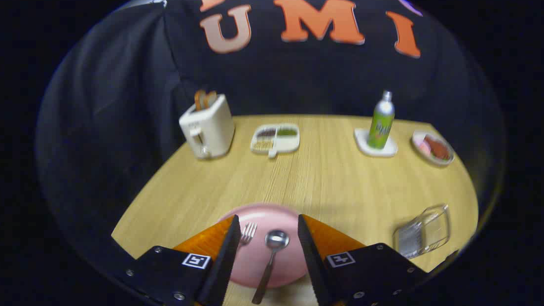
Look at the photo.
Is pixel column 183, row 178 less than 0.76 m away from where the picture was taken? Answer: yes
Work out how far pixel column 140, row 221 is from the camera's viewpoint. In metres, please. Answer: 0.300
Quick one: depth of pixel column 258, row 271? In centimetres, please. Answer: 20.7
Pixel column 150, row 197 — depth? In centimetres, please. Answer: 38.2
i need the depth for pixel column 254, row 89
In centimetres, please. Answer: 75.1
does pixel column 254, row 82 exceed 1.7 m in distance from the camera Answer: no
